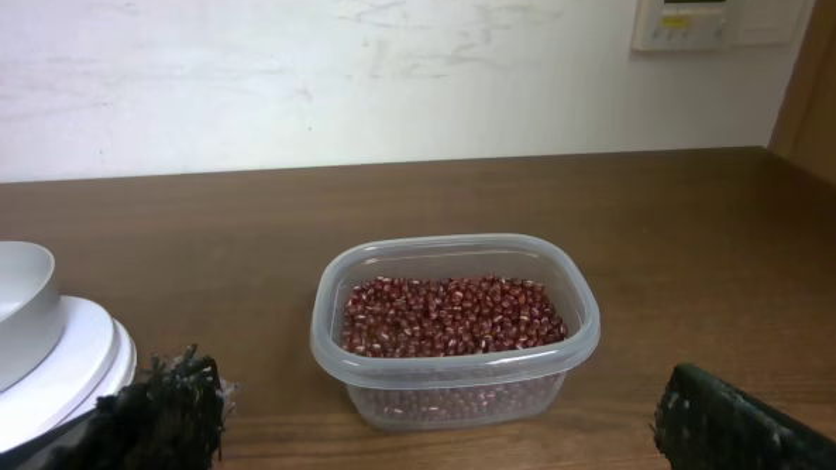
the bowl at <33, 316> left-right relation to gripper	left
end effector advance needed to reach the bowl at <33, 316>	132 millimeters
